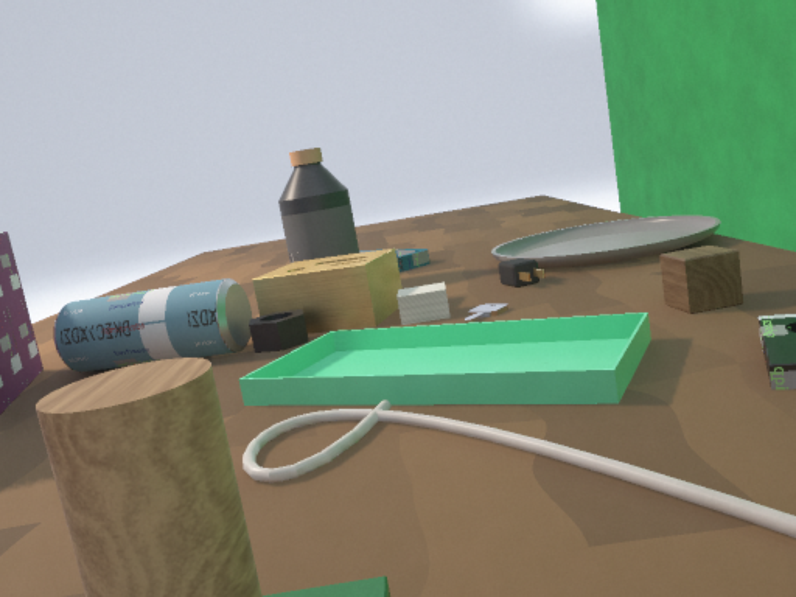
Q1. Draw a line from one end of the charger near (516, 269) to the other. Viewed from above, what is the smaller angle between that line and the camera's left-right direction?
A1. about 72 degrees

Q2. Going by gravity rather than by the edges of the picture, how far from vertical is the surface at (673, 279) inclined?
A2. about 0 degrees

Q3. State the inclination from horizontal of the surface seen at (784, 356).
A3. about 1 degree

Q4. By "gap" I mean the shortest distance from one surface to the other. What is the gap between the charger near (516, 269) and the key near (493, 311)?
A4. about 0.06 m

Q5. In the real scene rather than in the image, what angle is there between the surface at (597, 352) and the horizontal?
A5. about 0 degrees

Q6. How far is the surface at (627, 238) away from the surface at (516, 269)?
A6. about 0.19 m

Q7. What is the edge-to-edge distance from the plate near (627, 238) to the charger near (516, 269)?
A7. about 0.02 m

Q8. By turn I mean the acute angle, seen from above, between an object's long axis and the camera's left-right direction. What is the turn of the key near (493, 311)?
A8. about 54 degrees

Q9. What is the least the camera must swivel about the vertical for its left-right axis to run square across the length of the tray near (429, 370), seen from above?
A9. about 62 degrees

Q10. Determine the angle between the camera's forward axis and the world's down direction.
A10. about 80 degrees

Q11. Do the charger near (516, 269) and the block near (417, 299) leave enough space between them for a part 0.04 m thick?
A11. yes

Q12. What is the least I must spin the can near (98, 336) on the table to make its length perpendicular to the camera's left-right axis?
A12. about 78 degrees

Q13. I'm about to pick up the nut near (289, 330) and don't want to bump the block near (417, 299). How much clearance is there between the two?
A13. about 0.07 m

